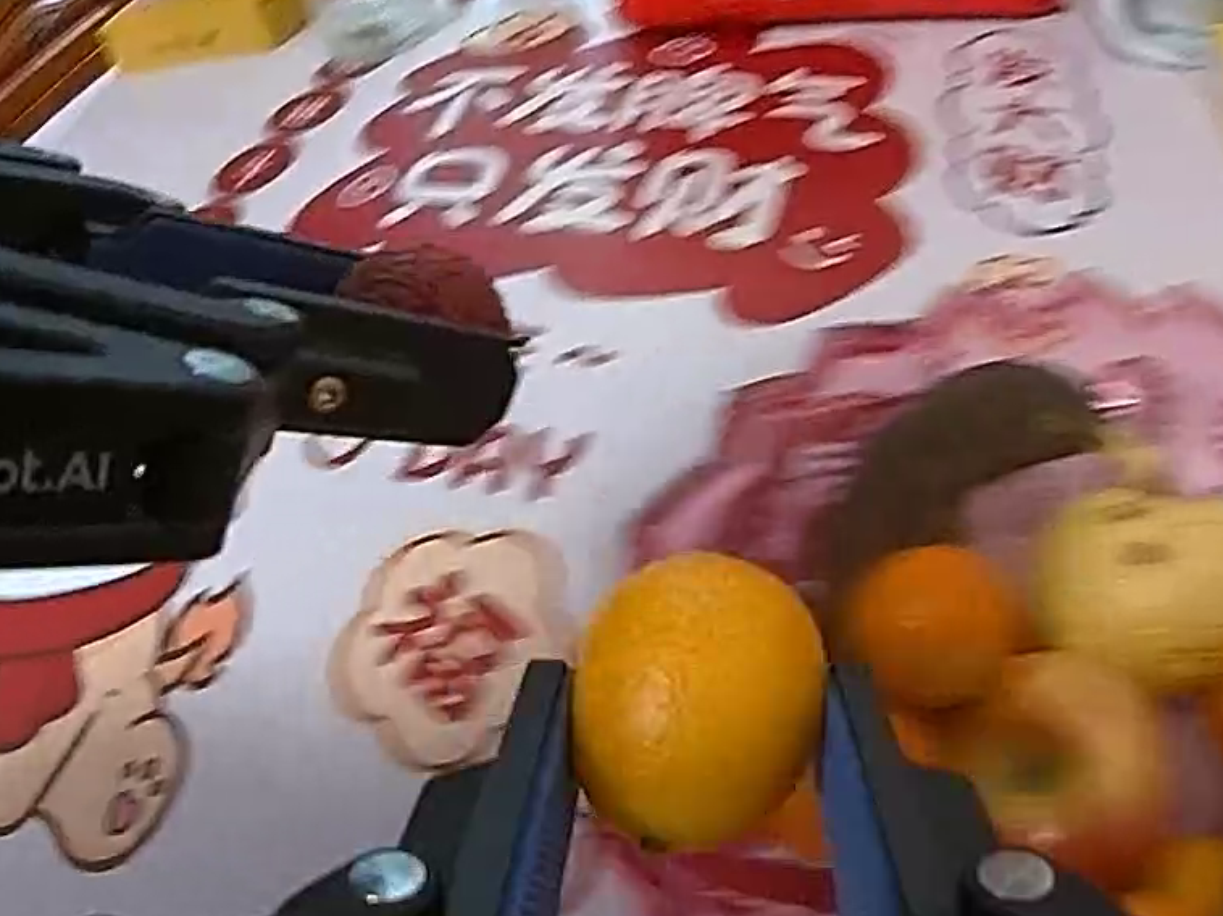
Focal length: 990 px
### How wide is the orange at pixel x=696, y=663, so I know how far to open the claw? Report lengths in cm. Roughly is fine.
3cm.

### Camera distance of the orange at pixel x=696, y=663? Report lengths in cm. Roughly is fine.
11cm.

